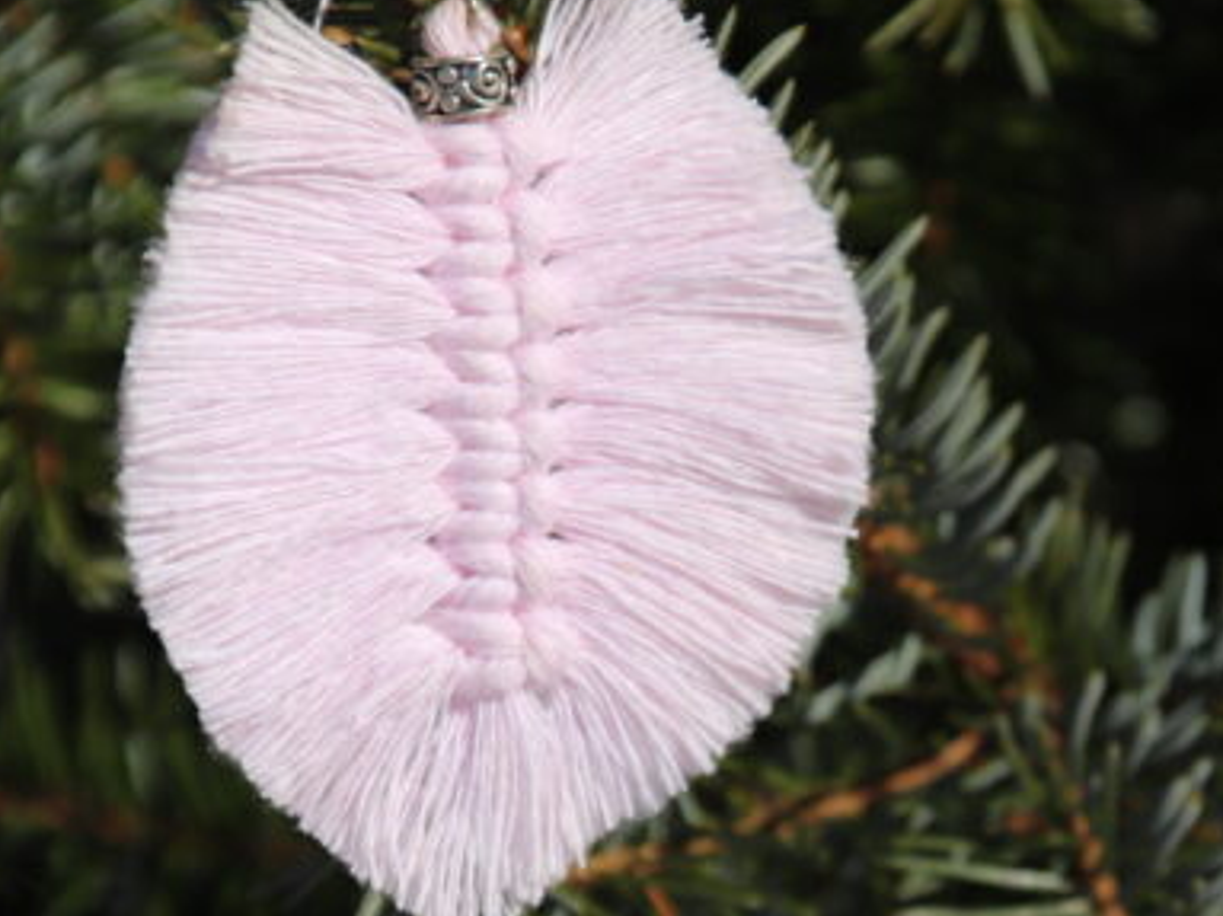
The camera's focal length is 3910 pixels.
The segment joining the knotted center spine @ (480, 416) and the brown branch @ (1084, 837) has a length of 6.5 cm.
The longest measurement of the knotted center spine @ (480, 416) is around 3.9 cm.
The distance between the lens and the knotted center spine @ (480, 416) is 27.0 cm.
